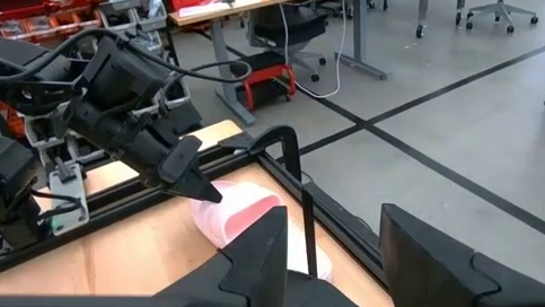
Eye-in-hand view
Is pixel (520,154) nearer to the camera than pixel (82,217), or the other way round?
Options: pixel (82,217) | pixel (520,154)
pixel (82,217)
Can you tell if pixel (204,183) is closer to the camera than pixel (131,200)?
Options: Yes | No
Yes
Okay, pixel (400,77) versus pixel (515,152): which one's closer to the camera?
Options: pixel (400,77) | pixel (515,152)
pixel (515,152)
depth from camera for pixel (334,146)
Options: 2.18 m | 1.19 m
2.18 m
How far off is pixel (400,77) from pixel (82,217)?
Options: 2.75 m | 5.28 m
2.75 m
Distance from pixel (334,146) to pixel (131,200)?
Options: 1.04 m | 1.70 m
1.70 m
